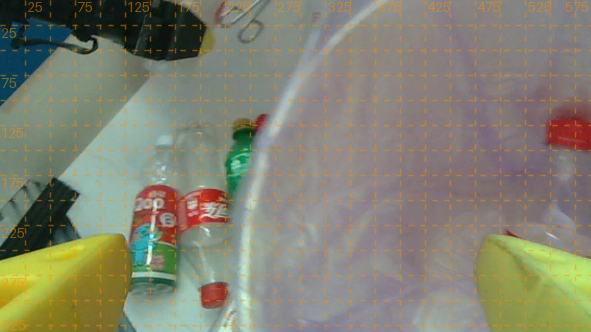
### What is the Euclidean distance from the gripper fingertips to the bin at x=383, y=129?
My estimate: 176 millimetres.

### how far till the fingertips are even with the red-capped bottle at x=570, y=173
164 millimetres from the fingertips.

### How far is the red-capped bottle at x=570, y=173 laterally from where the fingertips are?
I'd say 186 millimetres to the right.

